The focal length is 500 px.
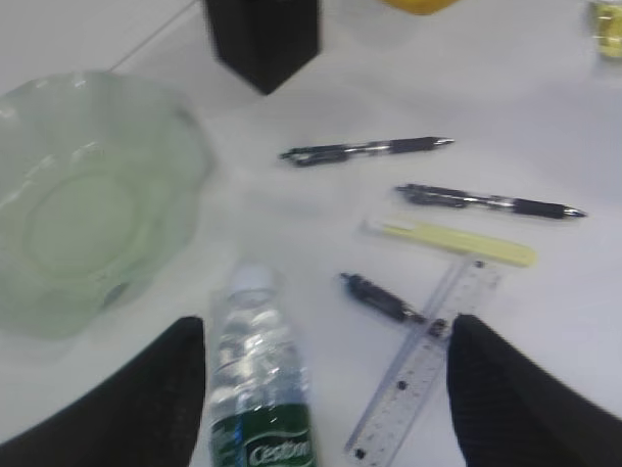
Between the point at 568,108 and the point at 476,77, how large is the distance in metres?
0.083

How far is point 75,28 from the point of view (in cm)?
51.5

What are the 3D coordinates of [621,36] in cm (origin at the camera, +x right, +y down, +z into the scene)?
(28.7, -18.2, 45.9)

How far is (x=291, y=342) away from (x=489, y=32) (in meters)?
0.352

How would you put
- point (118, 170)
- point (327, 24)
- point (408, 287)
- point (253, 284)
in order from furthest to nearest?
point (327, 24) → point (118, 170) → point (408, 287) → point (253, 284)

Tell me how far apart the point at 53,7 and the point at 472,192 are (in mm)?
467

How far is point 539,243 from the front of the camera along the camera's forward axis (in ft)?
1.255

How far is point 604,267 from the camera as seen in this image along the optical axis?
372mm

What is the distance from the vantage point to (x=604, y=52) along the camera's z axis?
45.2 centimetres

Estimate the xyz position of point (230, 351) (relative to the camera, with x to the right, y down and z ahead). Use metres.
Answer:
(-0.050, 0.073, 0.316)

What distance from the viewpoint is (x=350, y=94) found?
456 millimetres

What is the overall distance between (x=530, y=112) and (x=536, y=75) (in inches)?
1.73

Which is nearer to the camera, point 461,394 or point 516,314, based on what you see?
point 461,394

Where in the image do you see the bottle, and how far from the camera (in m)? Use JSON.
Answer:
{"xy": [257, 399], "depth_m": 0.294}

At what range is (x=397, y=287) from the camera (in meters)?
0.376

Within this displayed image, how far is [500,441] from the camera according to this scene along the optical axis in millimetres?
92

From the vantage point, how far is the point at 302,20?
16.88 inches

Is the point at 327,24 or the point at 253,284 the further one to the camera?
the point at 327,24
